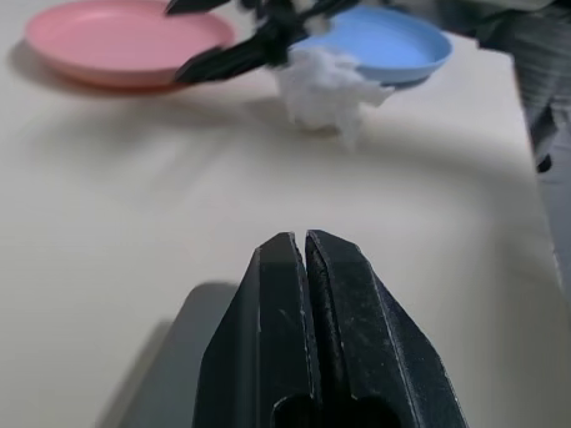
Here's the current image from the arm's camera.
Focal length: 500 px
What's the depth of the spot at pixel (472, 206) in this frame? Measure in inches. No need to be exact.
Around 13 in
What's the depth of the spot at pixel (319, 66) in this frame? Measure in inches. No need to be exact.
Around 15 in
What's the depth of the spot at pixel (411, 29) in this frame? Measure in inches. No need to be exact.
Around 23 in
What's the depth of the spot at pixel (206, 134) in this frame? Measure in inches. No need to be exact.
Around 14 in
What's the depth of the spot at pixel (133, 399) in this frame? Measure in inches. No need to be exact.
Around 8 in
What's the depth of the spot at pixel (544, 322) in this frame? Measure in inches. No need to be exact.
Around 10 in
